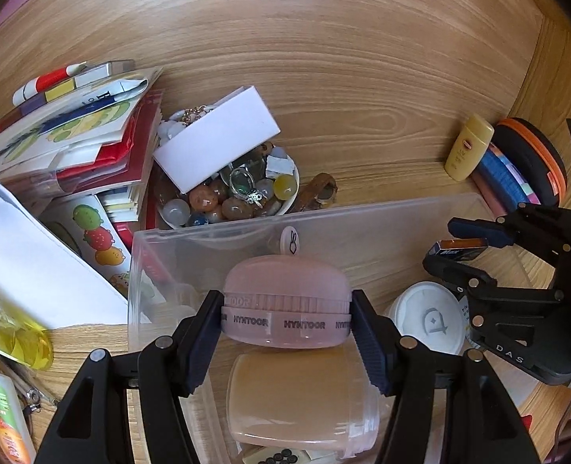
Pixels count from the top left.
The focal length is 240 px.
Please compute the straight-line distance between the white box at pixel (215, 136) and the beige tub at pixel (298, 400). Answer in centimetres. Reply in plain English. In the real scene, the white box at pixel (215, 136) and the beige tub at pixel (298, 400) are separated by 14.0 cm, point to point.
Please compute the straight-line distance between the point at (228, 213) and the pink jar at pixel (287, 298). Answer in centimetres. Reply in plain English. In the real scene, the point at (228, 213) and the pink jar at pixel (287, 298) are separated by 7.9 cm, point to point.
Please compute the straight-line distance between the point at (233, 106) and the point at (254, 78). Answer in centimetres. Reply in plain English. In the real scene, the point at (233, 106) and the point at (254, 78) are separated by 7.3 cm, point to point.
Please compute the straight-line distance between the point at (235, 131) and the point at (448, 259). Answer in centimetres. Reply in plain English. In the real scene, the point at (235, 131) and the point at (448, 259) are separated by 16.3 cm, point to point.
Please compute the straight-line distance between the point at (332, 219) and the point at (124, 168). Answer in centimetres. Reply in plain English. In the real scene, the point at (332, 219) and the point at (124, 168) are separated by 10.9 cm, point to point.
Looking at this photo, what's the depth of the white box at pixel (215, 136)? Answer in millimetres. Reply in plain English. From where the picture was taken, the white box at pixel (215, 136) is about 126 mm away.
